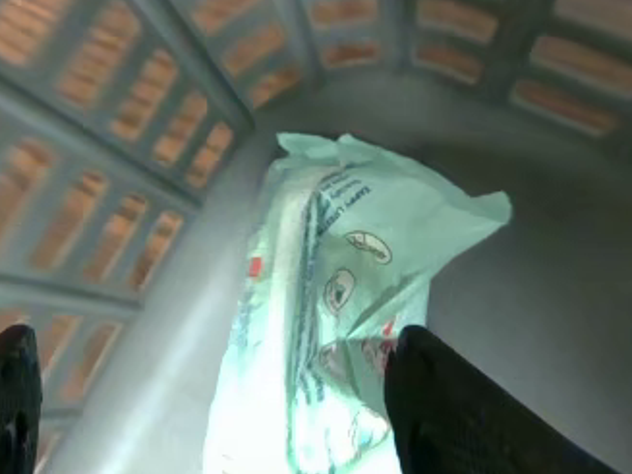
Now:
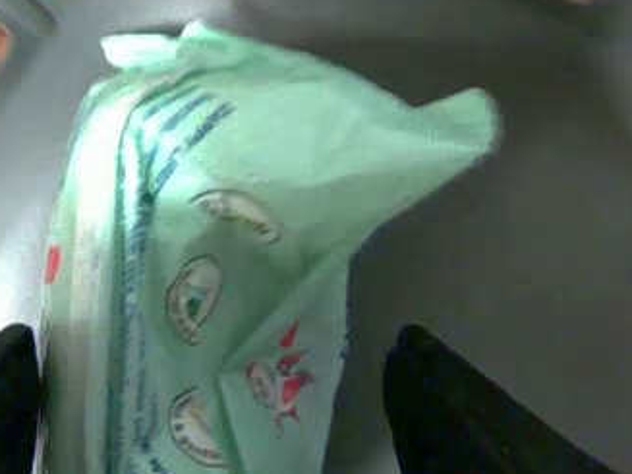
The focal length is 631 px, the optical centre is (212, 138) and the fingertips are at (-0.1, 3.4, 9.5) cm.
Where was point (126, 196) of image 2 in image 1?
[310, 230]
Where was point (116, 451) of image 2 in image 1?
[295, 370]
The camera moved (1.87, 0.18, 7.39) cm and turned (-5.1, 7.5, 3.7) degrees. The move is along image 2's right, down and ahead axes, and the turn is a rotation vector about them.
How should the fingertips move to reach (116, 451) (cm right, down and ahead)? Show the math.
In image 1: (295, 370)
Lens distortion: small
Corrected for the turn = (295, 370) rotated by (5.1, -7.5, -3.7) degrees = (223, 303)
Shift in y = 303 - 451 = -148 px
Pixels from centre = 303 - 138 = 165 px
Depth = (focal length · move down - pixels from centre · move ahead) / shift = (631 · 0.18 - 165 · 7.39) / (-148) = (113.58 - 1219.35) / (-148) = -1105.77 / (-148) = 7.5 cm
Right of the camera = (x - centre x) · depth / focal length = (116 - 212) · 7.5 / 631 = -1.1 cm
Down from the camera = (y - centre y) · depth / focal length = (451 - 138) · 7.5 / 631 = 3.7 cm
Offset = (right, down, depth) - fingertips = (-1.1, 3.7, 7.5) - (-0.1, 3.4, 9.5) = (-1.0, 0.3, -2.0) cm
If I closed now, would that point be between the fingertips? yes
